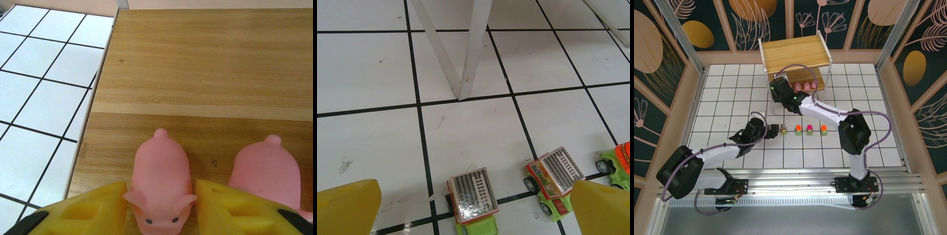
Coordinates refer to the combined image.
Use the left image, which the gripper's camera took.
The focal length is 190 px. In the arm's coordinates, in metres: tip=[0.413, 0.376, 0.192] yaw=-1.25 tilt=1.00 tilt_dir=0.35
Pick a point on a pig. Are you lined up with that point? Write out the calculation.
Pig: pixel (160, 169)
Where the gripper would land, going straight down: (160, 191)
Gap right in the picture ≈ 0.001 m
Gap up in the picture ≈ 0.007 m
Picture right, in the arm's axes = (cos(yaw), sin(yaw)) = (cos(-1.25), sin(-1.25)) = (0.315, -0.949)
Picture up, in the arm's axes = (-sin(yaw), cos(yaw)) = (0.949, 0.315)
Move = gap right × picture right + gap up × picture up = 0.001 × (0.315, -0.949) + 0.007 × (0.949, 0.315) = (0.007, 0.001) m
New position = tip + move = (0.413, 0.376) + (0.007, 0.001) = (0.420, 0.377) m
Distance to move = √(0.007² + 0.001²) = 0.007 m
Lined up (within 0.02 m)? 0.007 < 0.02, so yes
